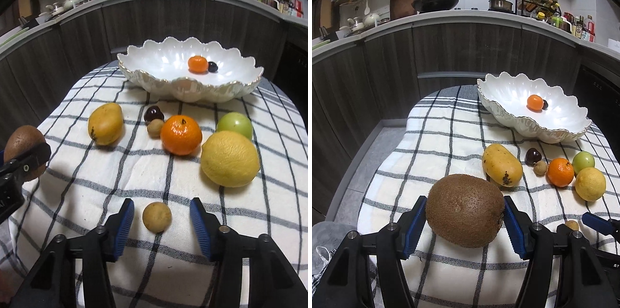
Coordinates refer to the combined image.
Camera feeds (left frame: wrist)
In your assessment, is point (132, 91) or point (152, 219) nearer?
point (152, 219)

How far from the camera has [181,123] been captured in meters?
0.151

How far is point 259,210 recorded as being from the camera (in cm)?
12.1

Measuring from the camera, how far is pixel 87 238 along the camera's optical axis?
66 millimetres

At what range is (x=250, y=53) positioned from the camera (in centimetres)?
51.5

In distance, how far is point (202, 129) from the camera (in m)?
0.194

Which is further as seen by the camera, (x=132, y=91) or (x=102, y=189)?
(x=132, y=91)

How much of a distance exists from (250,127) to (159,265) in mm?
176

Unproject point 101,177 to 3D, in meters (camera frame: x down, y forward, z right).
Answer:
(0.026, 0.160, -0.061)

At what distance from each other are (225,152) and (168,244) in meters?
0.097

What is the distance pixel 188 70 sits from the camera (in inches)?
11.40

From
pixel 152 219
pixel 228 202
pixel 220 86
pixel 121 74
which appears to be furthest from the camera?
pixel 121 74

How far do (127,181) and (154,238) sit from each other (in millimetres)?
67

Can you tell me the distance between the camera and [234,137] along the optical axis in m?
0.117

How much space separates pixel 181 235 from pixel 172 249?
1.6cm

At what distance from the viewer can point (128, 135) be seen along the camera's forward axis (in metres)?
0.195

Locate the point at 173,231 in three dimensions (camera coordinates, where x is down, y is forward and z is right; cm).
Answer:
(7.1, 12.1, 1.8)
